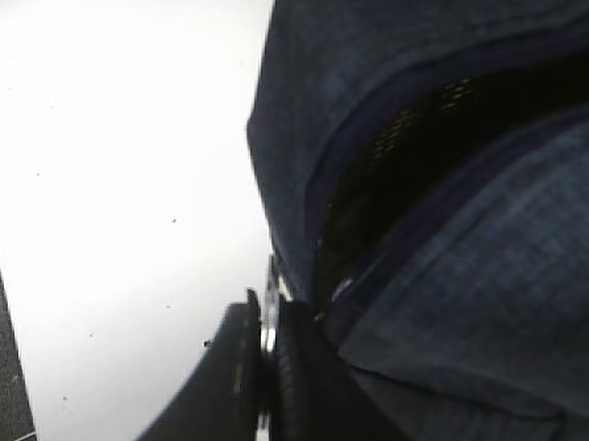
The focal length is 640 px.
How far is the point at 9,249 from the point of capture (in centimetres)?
32.2

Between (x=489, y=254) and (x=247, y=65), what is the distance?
266 mm

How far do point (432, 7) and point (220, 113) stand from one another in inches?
9.10

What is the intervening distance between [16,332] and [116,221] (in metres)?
0.069

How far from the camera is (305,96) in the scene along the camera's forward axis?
0.418 feet

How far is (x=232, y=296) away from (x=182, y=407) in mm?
209

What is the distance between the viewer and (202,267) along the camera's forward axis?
30.1 centimetres

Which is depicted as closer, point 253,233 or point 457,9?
point 457,9

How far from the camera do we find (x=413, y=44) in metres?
0.117

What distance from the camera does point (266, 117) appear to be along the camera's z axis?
147 millimetres

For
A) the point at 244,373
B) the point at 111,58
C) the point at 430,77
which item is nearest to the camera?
the point at 244,373

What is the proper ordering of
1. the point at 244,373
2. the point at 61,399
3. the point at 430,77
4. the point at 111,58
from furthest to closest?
the point at 111,58 → the point at 61,399 → the point at 430,77 → the point at 244,373

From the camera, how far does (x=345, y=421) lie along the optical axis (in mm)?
80

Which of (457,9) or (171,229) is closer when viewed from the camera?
(457,9)

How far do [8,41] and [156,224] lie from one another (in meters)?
0.176

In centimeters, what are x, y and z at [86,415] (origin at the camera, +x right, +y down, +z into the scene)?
(-8.9, 8.3, 27.6)

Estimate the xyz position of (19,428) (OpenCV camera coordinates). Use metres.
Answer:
(-0.476, 0.360, 1.116)

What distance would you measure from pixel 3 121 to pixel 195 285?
0.162 m

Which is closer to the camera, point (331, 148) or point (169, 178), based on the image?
point (331, 148)

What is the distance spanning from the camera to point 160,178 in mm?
328

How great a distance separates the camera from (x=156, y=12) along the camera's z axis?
38.7 cm

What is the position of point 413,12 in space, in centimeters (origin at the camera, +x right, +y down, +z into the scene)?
(2.2, -3.8, 12.0)

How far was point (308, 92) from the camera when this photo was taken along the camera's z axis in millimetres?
126
